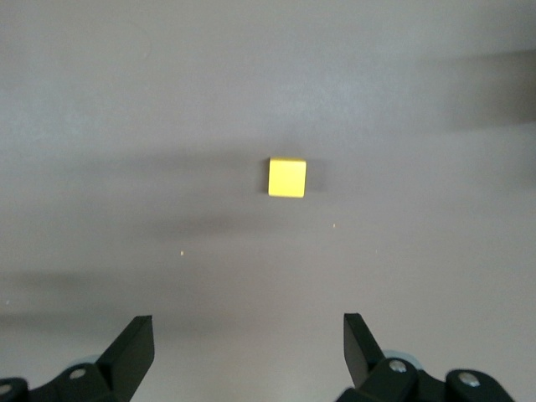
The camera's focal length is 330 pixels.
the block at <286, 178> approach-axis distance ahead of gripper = 29cm
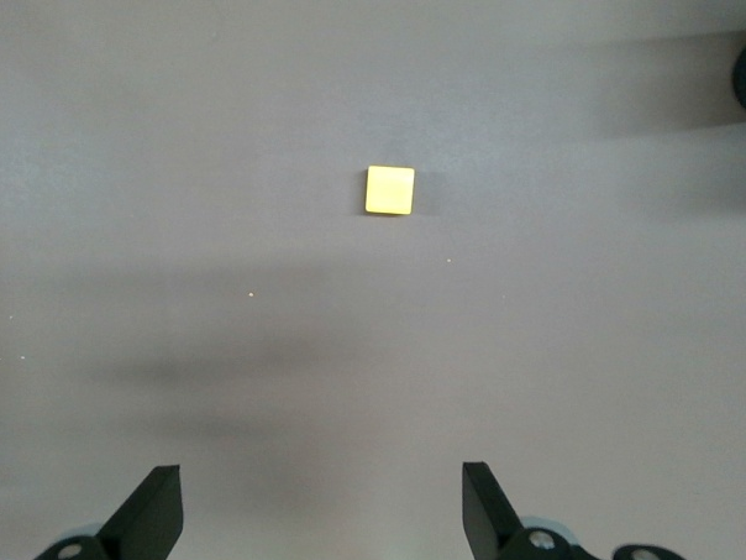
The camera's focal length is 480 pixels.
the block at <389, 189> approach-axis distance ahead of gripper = 38cm
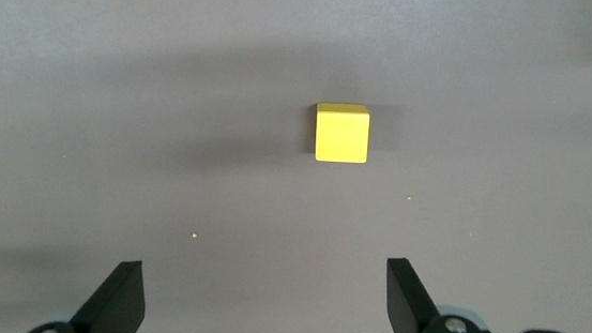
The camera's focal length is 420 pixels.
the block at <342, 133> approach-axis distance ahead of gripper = 24cm
